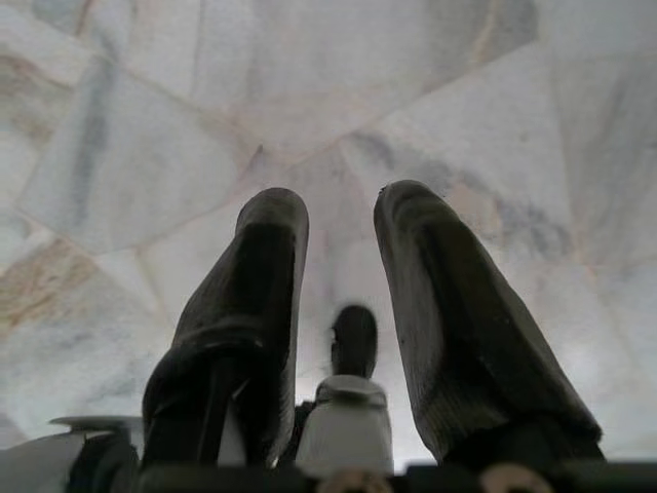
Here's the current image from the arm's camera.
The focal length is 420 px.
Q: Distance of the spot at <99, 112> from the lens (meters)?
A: approx. 0.708 m
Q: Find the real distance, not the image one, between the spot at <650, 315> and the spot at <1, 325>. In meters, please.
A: approx. 1.063 m
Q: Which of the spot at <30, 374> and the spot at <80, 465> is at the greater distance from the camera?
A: the spot at <30, 374>
